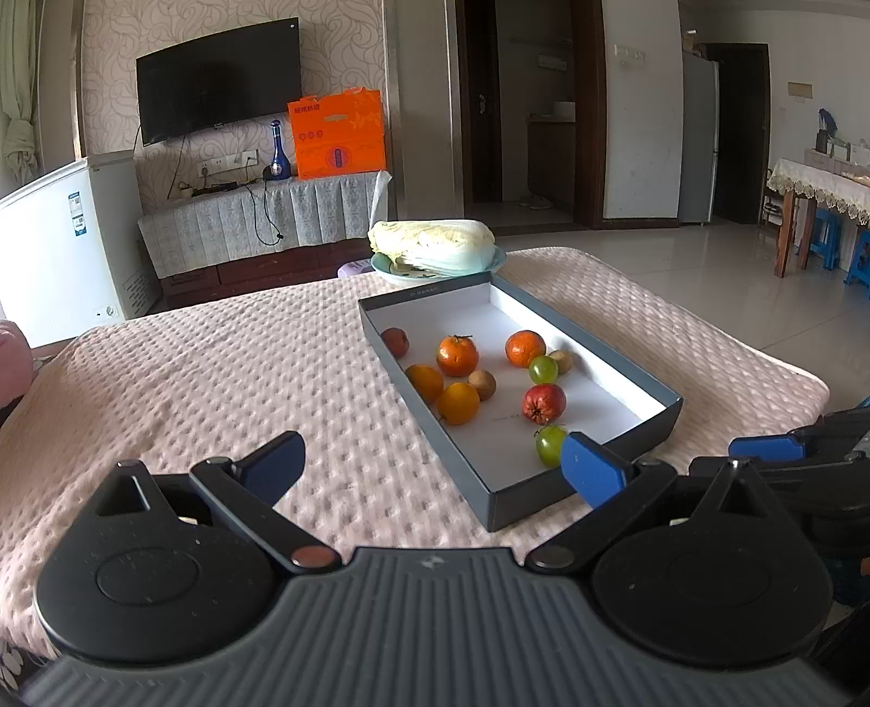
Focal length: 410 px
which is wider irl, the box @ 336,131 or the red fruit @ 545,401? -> box
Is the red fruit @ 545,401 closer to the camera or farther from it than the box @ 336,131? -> closer
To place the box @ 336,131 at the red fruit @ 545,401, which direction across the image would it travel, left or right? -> right
